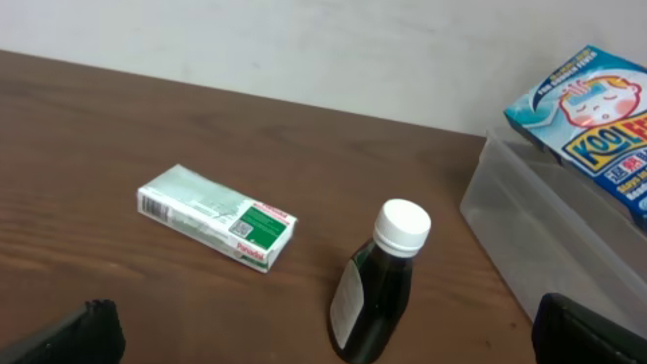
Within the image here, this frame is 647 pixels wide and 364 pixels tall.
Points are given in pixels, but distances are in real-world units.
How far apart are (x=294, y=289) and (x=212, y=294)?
61mm

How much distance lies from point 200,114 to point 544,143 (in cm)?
37.6

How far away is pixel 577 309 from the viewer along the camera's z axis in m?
0.084

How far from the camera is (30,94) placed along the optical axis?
0.470 m

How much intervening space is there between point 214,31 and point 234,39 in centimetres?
2.7

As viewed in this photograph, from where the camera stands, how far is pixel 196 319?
29.3 cm

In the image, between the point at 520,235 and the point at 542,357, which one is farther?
the point at 520,235

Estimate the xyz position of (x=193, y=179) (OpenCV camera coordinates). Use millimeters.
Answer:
(-110, -2, 368)

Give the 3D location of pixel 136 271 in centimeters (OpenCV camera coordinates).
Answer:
(-13.4, 6.4, 31.1)

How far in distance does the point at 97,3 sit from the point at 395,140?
417 mm

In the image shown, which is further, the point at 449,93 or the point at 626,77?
the point at 449,93

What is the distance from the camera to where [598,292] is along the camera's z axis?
0.318 meters

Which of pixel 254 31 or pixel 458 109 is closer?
pixel 254 31

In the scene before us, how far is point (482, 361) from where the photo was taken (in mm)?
325

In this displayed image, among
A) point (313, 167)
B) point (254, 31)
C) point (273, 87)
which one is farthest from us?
point (273, 87)

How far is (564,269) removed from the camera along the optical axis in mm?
355

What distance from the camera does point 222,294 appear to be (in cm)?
31.5

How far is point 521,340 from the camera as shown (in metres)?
0.353

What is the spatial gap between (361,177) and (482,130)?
28.8 cm

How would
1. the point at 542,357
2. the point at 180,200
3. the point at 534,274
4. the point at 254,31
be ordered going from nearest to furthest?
the point at 542,357 → the point at 180,200 → the point at 534,274 → the point at 254,31

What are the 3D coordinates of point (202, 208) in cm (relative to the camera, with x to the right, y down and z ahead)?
(-9.5, 2.1, 34.2)

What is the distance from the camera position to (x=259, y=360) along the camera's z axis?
0.280 m

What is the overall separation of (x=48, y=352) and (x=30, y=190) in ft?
1.120
